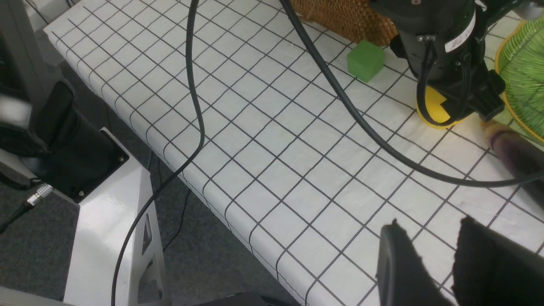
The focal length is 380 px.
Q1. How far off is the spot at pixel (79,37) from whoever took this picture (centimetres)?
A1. 73.3cm.

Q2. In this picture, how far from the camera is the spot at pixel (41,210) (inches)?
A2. 60.9in.

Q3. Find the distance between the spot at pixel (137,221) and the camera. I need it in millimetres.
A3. 545mm.

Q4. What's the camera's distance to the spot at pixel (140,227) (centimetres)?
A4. 56.0cm.

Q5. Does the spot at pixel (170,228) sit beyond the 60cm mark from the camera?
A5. Yes.

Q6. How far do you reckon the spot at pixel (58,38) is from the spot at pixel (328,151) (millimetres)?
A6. 594mm.

